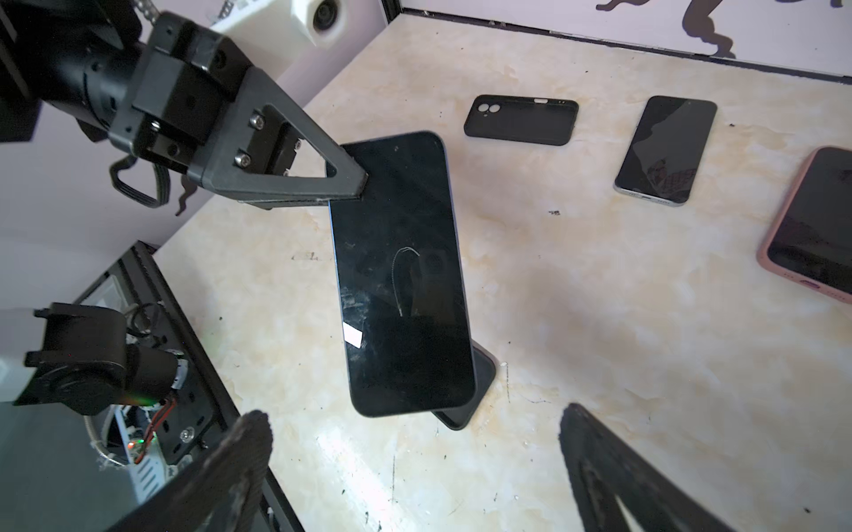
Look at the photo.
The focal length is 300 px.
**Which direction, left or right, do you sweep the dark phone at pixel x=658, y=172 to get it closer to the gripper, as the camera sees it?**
left

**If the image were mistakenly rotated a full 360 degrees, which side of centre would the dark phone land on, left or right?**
right

